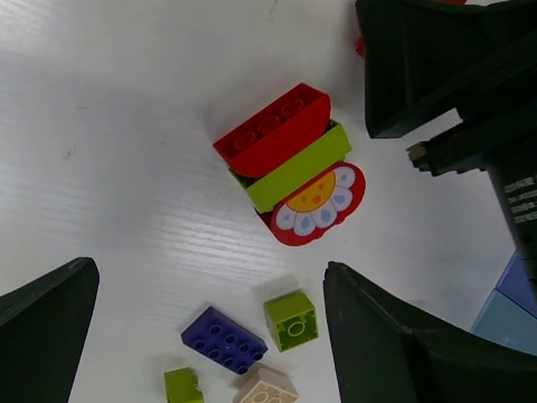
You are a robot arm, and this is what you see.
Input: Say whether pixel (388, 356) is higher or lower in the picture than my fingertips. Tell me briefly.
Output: Pixel (388, 356) is lower in the picture.
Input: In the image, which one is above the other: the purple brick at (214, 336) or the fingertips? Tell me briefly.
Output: In the image, the fingertips are above the purple brick at (214, 336).
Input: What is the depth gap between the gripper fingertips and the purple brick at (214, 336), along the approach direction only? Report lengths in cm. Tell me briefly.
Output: The purple brick at (214, 336) is 5.1 centimeters ahead.
